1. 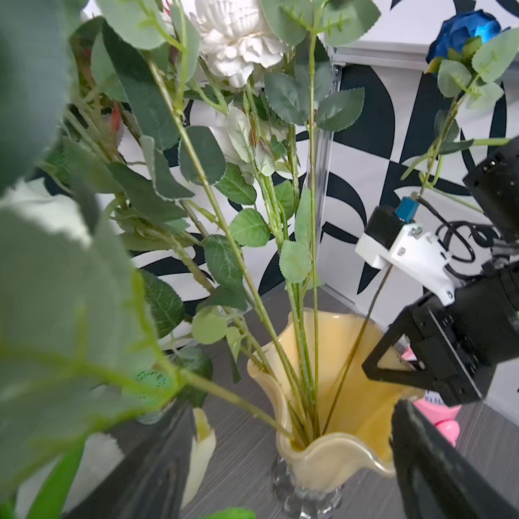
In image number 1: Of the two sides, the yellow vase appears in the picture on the right.
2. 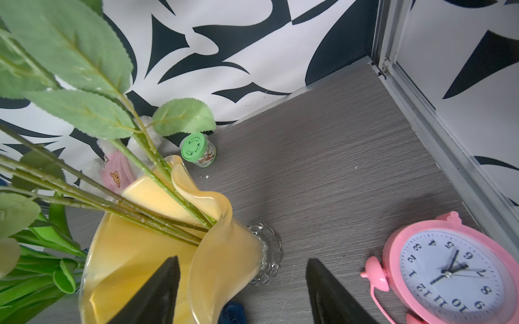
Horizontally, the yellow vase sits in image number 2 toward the left.
